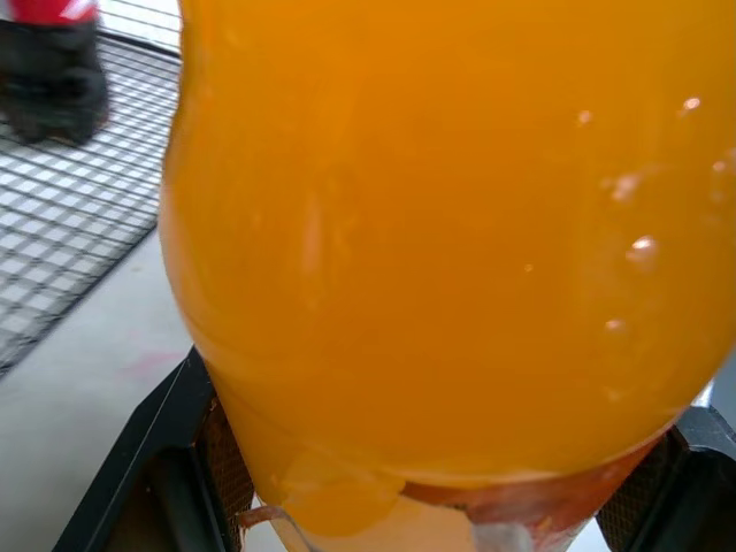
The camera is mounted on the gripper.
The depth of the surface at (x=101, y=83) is ten inches.
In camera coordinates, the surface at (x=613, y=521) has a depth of three inches.
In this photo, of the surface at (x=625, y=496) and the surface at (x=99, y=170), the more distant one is the surface at (x=99, y=170).
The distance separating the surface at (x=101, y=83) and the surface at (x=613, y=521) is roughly twelve inches.
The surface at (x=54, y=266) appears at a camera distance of eight inches.
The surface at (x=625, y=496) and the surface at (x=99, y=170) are eleven inches apart.
